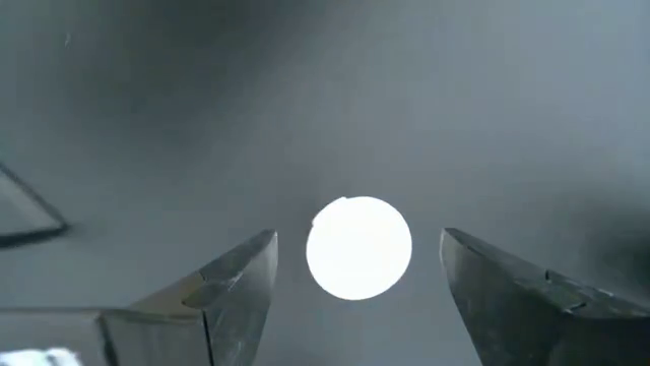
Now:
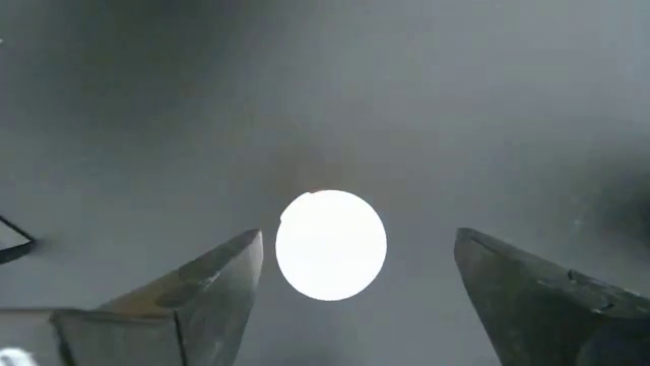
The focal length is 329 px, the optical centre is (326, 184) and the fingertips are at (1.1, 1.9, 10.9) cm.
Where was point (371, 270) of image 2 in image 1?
[395, 273]
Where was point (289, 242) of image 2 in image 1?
[322, 243]
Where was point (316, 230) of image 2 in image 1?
[351, 230]
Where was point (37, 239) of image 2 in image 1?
[69, 224]
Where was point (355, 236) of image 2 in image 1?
[385, 239]
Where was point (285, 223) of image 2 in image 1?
[317, 226]
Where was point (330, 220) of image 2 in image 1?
[364, 222]
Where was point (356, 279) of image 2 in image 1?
[380, 279]
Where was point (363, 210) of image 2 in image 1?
[392, 218]
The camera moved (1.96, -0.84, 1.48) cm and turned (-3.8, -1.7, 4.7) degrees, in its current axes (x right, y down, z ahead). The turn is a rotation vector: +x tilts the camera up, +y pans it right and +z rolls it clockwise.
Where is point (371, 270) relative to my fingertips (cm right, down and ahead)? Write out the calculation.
In image 1: (395, 273)
Lens distortion: small
With the camera's turn undone = (395, 273) rotated by (3.8, 1.7, -4.7) degrees = (410, 244)
Shift in x = 410 - 371 = 39 px
Pixels from centre = 410 - 326 = 84 px
Depth = (focal length * move right - pixels from centre * move ahead) / shift = (329 * 1.96 - 84 * 1.48) / 39 = (644.84 - 124.32) / 39 = 520.52 / 39 = 13.3 cm
Right of the camera = (x - centre x) * depth / focal length = (371 - 326) * 13.3 / 329 = 1.8 cm
Down from the camera = (y - centre y) * depth / focal length = (270 - 184) * 13.3 / 329 = 3.5 cm
Offset = (right, down, depth) - fingertips = (1.8, 3.5, 13.3) - (1.1, 1.9, 10.9) = (0.7, 1.6, 2.4) cm
Would closing now pinch that exact spot? no
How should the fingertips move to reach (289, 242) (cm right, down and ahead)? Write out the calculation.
In image 1: (322, 243)
Lens distortion: small
With the camera's turn undone = (322, 243) rotated by (3.8, 1.7, -4.7) degrees = (336, 220)
Shift in x = 336 - 289 = 47 px
Pixels from centre = 336 - 326 = 10 px
Depth = (focal length * move right - pixels from centre * move ahead) / shift = (329 * 1.96 - 10 * 1.48) / 47 = (644.84 - 14.8) / 47 = 630.04 / 47 = 13.4 cm
Right of the camera = (x - centre x) * depth / focal length = (289 - 326) * 13.4 / 329 = -1.5 cm
Down from the camera = (y - centre y) * depth / focal length = (242 - 184) * 13.4 / 329 = 2.4 cm
Offset = (right, down, depth) - fingertips = (-1.5, 2.4, 13.4) - (1.1, 1.9, 10.9) = (-2.6, 0.5, 2.5) cm
Would closing now pinch that exact spot? no
